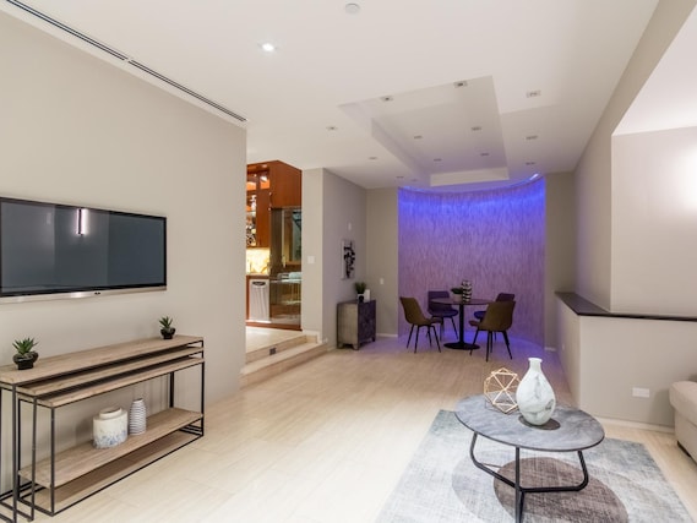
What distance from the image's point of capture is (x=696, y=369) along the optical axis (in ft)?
9.57

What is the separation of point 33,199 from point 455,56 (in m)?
3.11

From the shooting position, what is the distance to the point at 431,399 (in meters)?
3.88

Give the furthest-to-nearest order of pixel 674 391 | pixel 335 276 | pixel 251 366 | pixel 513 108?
pixel 335 276
pixel 251 366
pixel 513 108
pixel 674 391

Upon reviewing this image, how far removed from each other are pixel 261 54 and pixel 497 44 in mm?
1726

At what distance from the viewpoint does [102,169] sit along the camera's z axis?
2883mm

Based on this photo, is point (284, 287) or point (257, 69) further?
point (284, 287)

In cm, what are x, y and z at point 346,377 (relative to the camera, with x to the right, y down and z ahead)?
(-2, 150, 470)

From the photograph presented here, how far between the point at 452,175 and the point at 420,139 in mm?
2114

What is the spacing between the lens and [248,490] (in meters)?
2.37

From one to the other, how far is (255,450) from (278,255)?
4451 millimetres

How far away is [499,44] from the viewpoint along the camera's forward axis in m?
2.55

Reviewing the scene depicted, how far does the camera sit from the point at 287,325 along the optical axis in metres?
6.60

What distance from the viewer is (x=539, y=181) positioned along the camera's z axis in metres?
6.53

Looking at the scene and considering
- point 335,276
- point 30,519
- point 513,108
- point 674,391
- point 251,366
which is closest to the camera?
point 30,519

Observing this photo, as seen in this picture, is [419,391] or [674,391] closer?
[674,391]

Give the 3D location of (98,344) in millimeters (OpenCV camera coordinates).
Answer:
(-1884, 632, 2852)

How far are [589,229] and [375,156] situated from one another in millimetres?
2974

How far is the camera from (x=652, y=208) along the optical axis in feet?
10.5

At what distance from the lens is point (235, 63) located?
9.47 ft

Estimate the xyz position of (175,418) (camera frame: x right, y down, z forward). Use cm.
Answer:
(-139, 127, 302)

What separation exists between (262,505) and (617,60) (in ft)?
13.1

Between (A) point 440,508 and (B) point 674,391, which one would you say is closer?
(A) point 440,508
